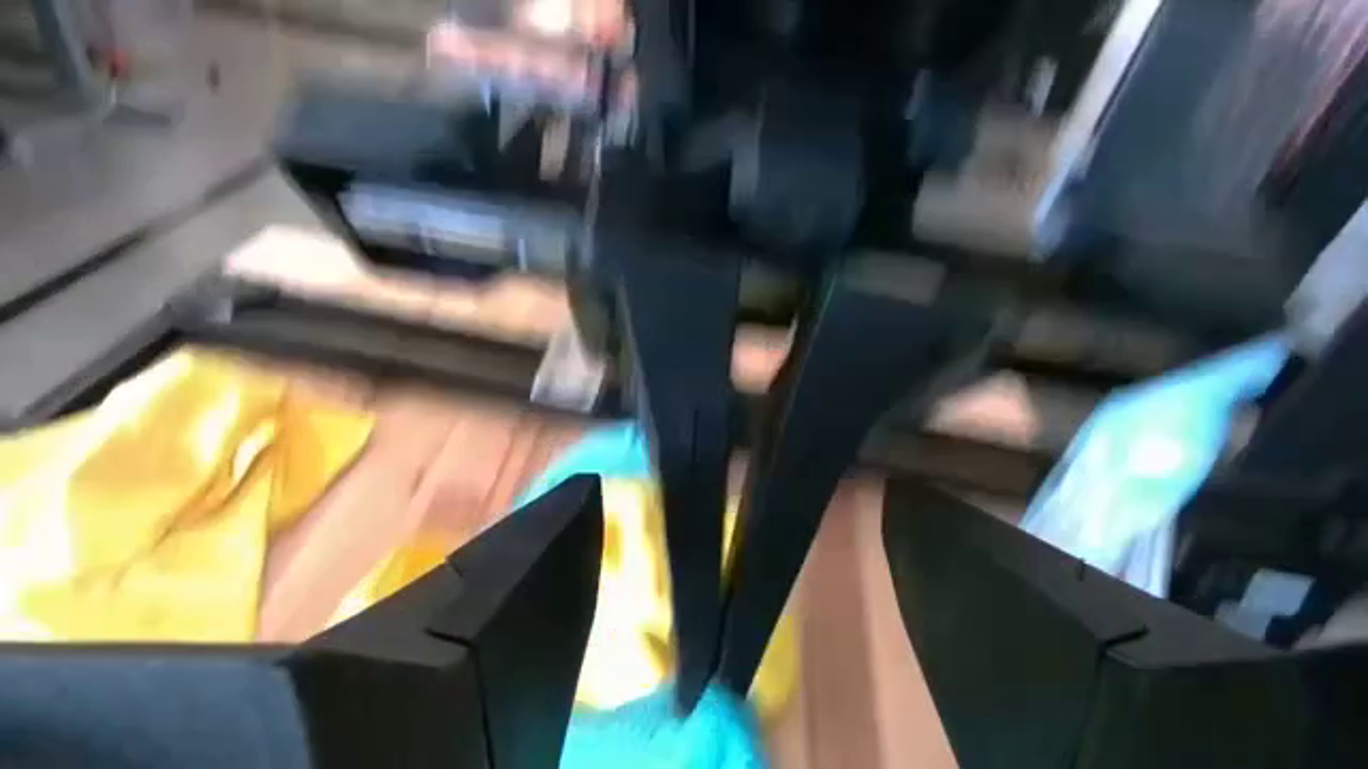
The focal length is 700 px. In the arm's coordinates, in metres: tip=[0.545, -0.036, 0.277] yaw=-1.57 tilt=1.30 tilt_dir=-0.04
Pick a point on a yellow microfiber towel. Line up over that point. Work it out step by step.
Yellow microfiber towel: at (154, 488)
Where the gripper would land: (739, 559)
Gap right in the picture ≈ -0.290 m
Gap up in the picture ≈ 0.214 m
Picture right, in the arm's axes = (cos(yaw), sin(yaw)) = (cos(-1.57), sin(-1.57)) = (0.001, -1.000)
Picture up, in the arm's axes = (-sin(yaw), cos(yaw)) = (1.000, 0.001)
Move = gap right * picture right + gap up * picture up = -0.290 * (0.001, -1.000) + 0.214 * (1.000, 0.001) = (0.214, 0.290) m
Goal = tip + move = (0.545, -0.036) + (0.214, 0.290) = (0.759, 0.254) m
Distance to move = sqrt(0.214^2 + 0.290^2) = 0.360 m
Lined up to begin with (within 0.02 m)? 0.360 >= 0.02, so no
